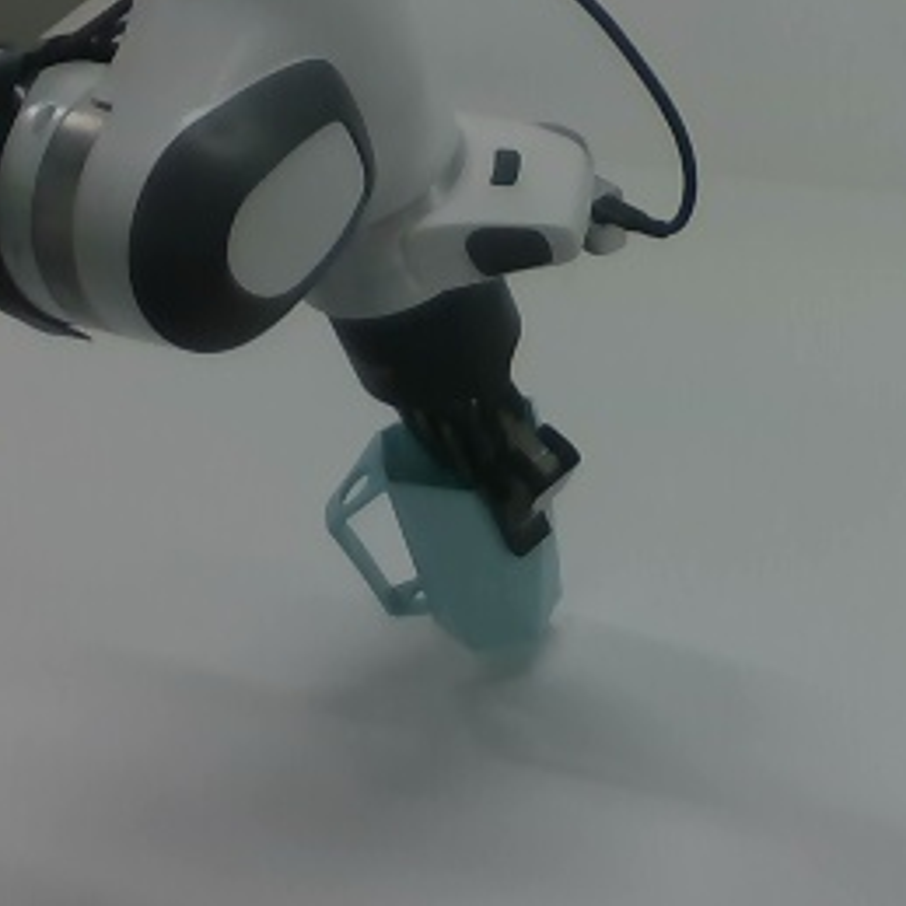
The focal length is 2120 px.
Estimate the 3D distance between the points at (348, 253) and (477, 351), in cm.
8.2
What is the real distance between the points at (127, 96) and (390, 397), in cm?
20.3
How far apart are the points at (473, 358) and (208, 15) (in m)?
0.205
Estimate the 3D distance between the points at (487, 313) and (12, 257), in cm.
20.6
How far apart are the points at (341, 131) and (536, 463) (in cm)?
20.1
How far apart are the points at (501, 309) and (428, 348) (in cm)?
3.8
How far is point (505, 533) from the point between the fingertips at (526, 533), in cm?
1.8
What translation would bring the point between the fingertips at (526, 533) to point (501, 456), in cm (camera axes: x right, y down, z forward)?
-0.8, -4.0, -5.6
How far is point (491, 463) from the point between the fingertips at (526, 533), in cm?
7.0
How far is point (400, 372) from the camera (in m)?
0.864
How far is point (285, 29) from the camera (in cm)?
73.8
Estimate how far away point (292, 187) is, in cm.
72.8
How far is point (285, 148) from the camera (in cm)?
72.0
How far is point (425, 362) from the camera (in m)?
0.859
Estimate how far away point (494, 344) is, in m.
0.874
